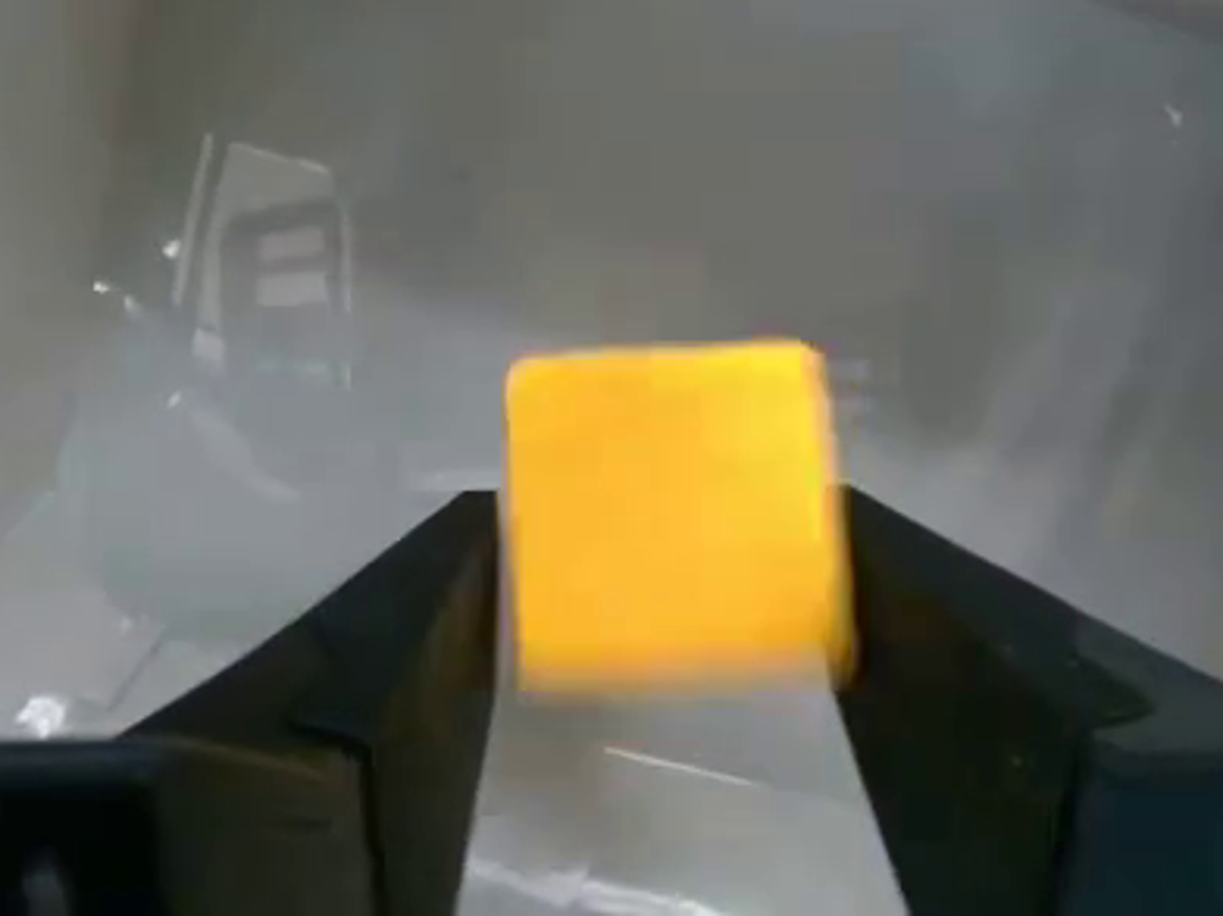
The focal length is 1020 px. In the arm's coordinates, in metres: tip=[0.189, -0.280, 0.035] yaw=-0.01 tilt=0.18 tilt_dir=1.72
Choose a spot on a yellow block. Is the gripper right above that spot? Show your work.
Yellow block: pixel (674, 508)
Going straight down, the gripper lands at: (669, 528)
Error right in the image ≈ -0.002 m
Error up in the image ≈ 0.010 m
Image right, in the arm's axes = (cos(yaw), sin(yaw)) = (cos(-0.01), sin(-0.01)) = (1.000, -0.010)
Image up, in the arm's axes = (-sin(yaw), cos(yaw)) = (0.010, 1.000)
Move = error right × image right + error up × image up = -0.002 × (1.000, -0.010) + 0.010 × (0.010, 1.000) = (-0.002, 0.010) m
New position = tip + move = (0.189, -0.280) + (-0.002, 0.010) = (0.187, -0.270) m
Distance to move = √((-0.002)² + 0.010²) = 0.010 m
Lined up (within 0.02 m)? 0.010 < 0.02, so yes
